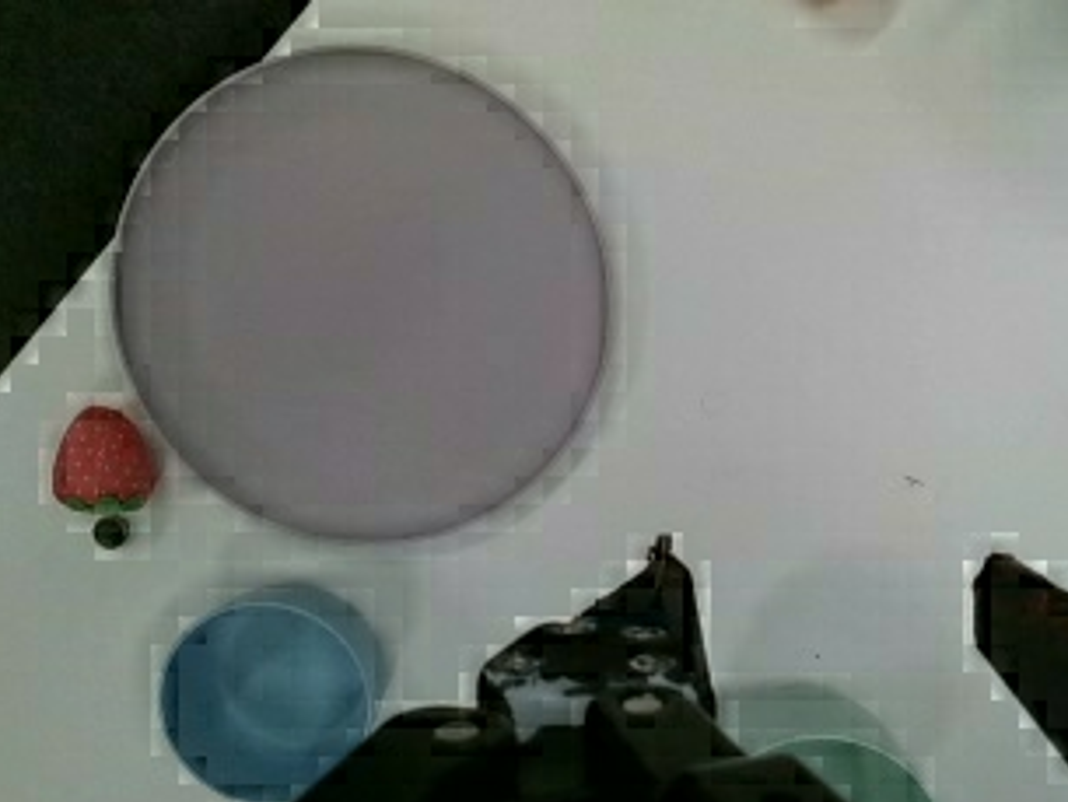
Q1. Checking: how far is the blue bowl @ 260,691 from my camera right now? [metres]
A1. about 0.497 metres

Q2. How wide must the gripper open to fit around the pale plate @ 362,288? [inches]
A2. about 8.7 inches

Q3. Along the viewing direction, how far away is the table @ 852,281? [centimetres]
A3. about 51.0 centimetres

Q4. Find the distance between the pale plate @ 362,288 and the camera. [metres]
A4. about 0.495 metres

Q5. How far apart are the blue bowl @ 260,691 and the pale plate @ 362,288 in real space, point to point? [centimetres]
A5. about 19.1 centimetres

